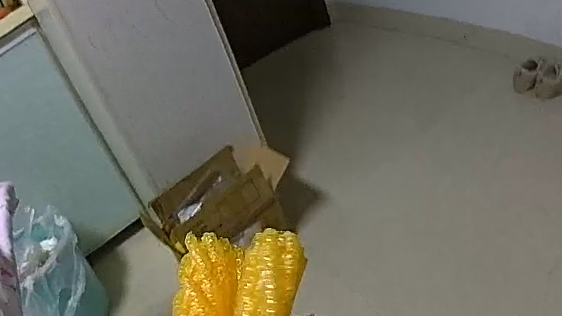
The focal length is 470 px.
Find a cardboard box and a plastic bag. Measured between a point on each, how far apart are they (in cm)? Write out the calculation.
Cardboard box: pixel (235, 184), depth ~ 104.8 cm
Plastic bag: pixel (49, 255), depth ~ 106.0 cm
Offset across the image ~ 47.1 cm
Depth offset = 106.0 - 104.8 = 1.2 cm
Total distance = sqrt(offset across the image**2 + depth offset**2) = sqrt(47.1**2 + 1.2**2) = 47.1 cm
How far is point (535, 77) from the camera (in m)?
1.230
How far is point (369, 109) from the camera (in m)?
1.514
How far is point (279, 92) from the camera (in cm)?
180.4
